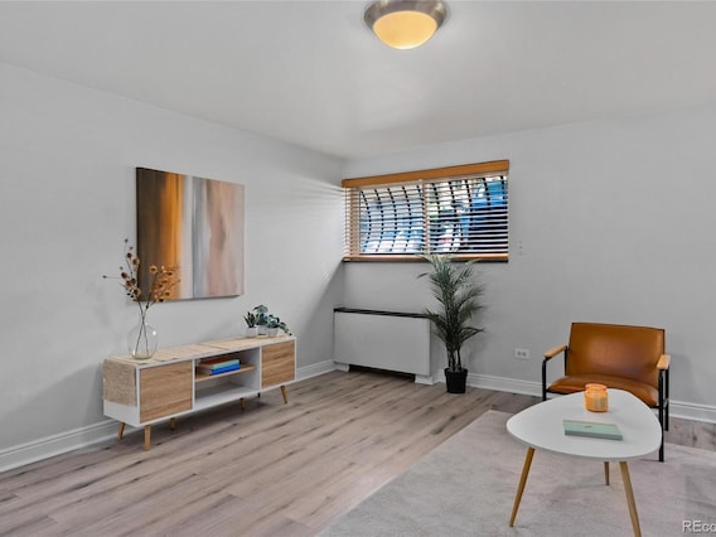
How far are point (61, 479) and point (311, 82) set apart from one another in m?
2.88

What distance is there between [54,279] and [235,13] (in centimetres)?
208

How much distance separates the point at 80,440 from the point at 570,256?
4143 millimetres

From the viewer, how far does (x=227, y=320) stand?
434cm

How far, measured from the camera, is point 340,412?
13.1ft

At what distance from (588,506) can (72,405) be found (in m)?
3.21

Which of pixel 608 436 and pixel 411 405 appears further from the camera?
pixel 411 405

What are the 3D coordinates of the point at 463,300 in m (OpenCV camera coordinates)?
(1.02, 0.31, 4.69)

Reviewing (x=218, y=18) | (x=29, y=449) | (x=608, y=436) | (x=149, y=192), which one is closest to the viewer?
(x=608, y=436)

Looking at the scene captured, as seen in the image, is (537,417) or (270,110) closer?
(537,417)

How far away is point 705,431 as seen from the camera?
3.50 m

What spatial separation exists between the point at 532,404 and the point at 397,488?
2090mm

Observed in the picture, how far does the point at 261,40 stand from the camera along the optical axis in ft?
8.75

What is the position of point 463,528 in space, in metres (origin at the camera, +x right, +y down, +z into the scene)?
(0.48, 1.19, 2.20)

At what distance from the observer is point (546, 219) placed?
446 cm

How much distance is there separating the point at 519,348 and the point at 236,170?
312 centimetres

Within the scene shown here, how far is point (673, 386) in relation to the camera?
3872 mm

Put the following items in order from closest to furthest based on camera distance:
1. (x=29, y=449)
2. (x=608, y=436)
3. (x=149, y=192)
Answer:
(x=608, y=436)
(x=29, y=449)
(x=149, y=192)

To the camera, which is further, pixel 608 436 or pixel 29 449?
pixel 29 449

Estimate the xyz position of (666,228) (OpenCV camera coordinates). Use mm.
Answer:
(2501, -322, 3909)

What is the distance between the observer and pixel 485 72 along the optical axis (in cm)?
309

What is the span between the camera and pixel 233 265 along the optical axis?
434 centimetres

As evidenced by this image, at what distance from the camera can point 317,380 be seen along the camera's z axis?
5100 millimetres
